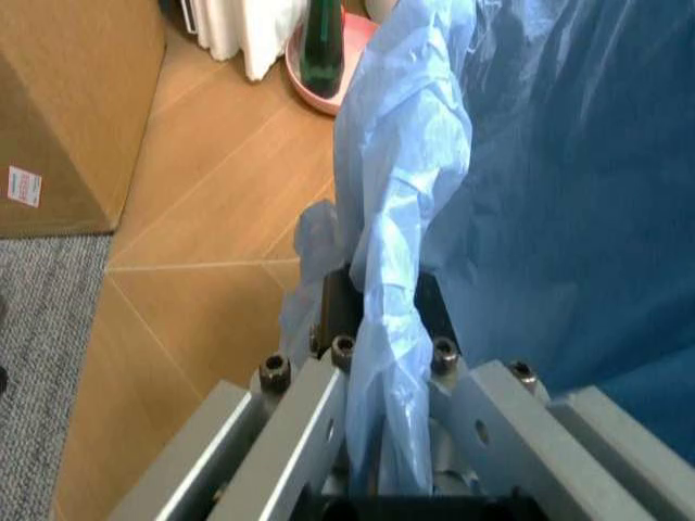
If I'm looking through this camera, how far away is the crinkly light-blue bag at 521,185? approx. 21.5 centimeters
How far back from the lens is pixel 416,126? approx. 9.7 centimeters
How far from the camera would you say pixel 315,51 is? approx. 57.0 centimeters
